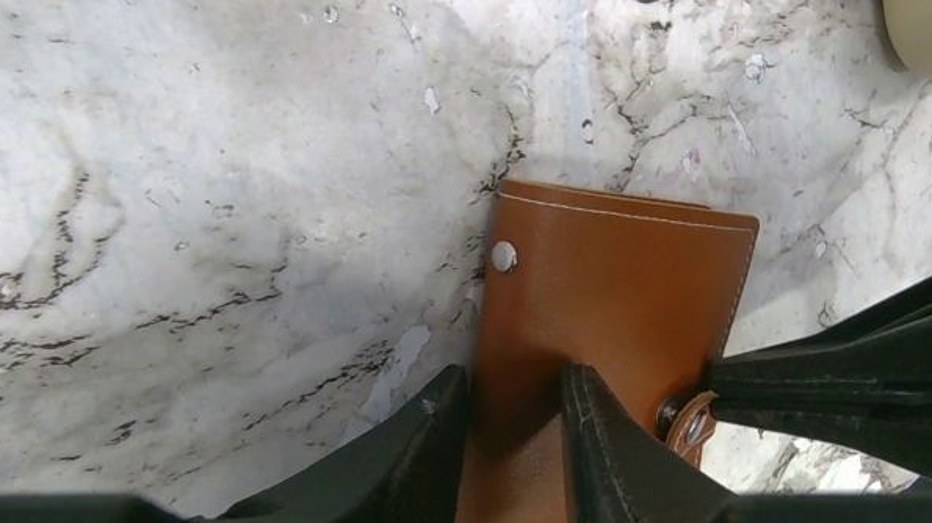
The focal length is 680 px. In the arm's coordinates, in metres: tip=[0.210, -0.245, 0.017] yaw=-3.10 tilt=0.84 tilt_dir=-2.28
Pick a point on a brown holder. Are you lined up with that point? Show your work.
Brown holder: pixel (616, 274)
Spot straight below the gripper: (513, 379)
Error right in the image ≈ 0.023 m
Error up in the image ≈ 0.022 m
Image right, in the arm's axes = (cos(yaw), sin(yaw)) = (cos(-3.10), sin(-3.10)) = (-0.999, -0.042)
Image up, in the arm's axes = (-sin(yaw), cos(yaw)) = (0.042, -0.999)
Move = error right * image right + error up * image up = 0.023 * (-0.999, -0.042) + 0.022 * (0.042, -0.999) = (-0.022, -0.023) m
Goal = tip + move = (0.210, -0.245) + (-0.022, -0.023) = (0.188, -0.268) m
Distance to move = sqrt((-0.022)^2 + (-0.023)^2) = 0.032 m
Lined up (within 0.02 m)? 0.032 >= 0.02, so no
